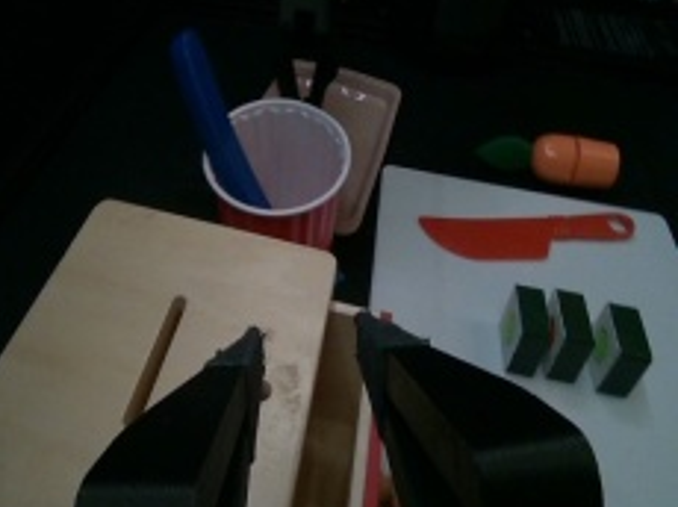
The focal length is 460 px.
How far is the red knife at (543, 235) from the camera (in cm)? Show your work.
Actual span ≈ 18.2 cm
Edge pixels: (432, 238), (632, 234)
Apparent span = √((632 − 432)² + (238 − 234)²) = 200 px
Depth = focal length × actual span ÷ apparent span = 460 × 18.2 ÷ 200 = 41.9 cm
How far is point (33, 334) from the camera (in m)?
0.22
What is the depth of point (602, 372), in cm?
31.1
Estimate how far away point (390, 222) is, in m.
0.41
